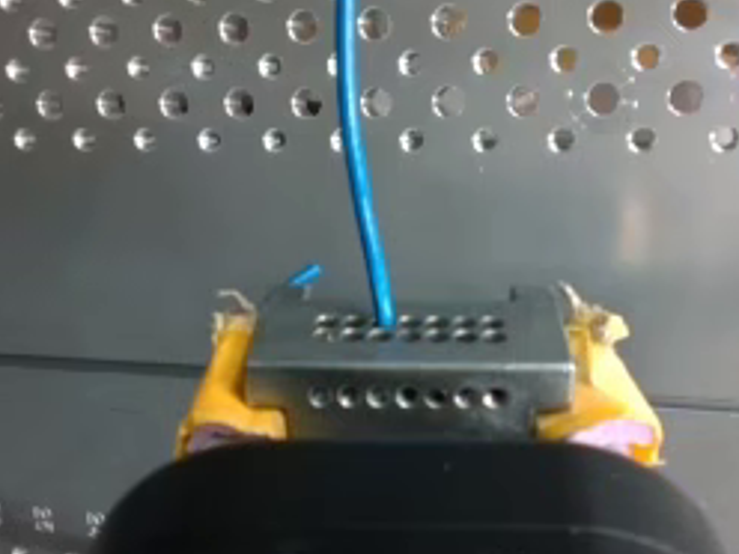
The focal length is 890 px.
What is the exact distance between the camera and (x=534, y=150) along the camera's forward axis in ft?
0.768

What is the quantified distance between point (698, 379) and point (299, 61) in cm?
13.8

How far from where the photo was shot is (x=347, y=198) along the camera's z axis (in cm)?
25.1

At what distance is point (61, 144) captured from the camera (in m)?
0.272

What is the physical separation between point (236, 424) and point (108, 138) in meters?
0.174

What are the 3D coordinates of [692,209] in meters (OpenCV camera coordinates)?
(0.083, -0.017, 0.226)

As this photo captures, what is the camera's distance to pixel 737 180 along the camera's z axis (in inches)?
8.73

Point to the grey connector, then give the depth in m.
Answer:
(409, 370), 0.115 m

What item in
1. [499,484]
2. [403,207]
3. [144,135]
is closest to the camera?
[499,484]

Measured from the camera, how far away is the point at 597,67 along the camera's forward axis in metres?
0.225

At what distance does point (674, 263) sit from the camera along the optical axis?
9.06 inches

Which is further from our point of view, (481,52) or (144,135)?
(144,135)

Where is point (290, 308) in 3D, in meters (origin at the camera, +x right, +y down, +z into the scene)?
(-0.011, 0.005, 0.129)

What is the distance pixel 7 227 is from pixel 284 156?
0.313 feet

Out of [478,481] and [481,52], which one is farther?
[481,52]

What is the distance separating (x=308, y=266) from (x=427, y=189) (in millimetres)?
42

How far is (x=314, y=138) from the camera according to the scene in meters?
0.250

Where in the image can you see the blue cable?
(356,117)

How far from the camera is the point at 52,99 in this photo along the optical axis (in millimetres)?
272
